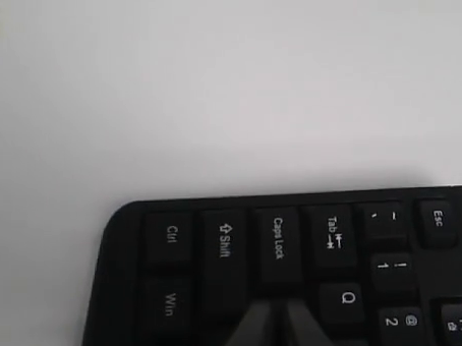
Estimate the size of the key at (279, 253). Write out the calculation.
True span ~ 2.8 cm
Opposite edges: (276, 209), (282, 285)
Apparent span = sqrt((282 - 276)**2 + (285 - 209)**2) = 76 px
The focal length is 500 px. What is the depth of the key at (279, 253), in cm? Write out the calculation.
Distance from the camera = focal length * true span / apparent span = 500 * 2.8 / 76 = 18.4 cm
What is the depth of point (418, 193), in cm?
18.6
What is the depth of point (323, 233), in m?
0.176
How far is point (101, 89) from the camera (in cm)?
21.9
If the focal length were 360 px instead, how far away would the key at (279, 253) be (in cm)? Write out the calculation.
Distance from the camera = focal length * true span / apparent span = 360 * 2.8 / 76 = 13.3 cm
